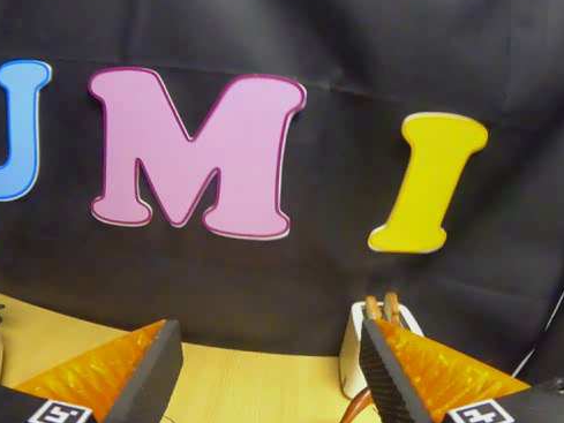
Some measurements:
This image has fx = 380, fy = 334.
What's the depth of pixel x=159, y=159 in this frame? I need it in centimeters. Roughly 58.0 centimeters
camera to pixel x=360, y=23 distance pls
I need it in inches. Roughly 20.5 inches
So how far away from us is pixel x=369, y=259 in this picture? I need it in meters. Roughly 0.688 meters
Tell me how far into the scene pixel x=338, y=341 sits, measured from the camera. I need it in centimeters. Roughly 76.7 centimeters
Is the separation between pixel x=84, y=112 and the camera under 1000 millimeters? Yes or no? Yes
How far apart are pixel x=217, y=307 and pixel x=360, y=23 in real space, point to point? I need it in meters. Roughly 0.657 meters
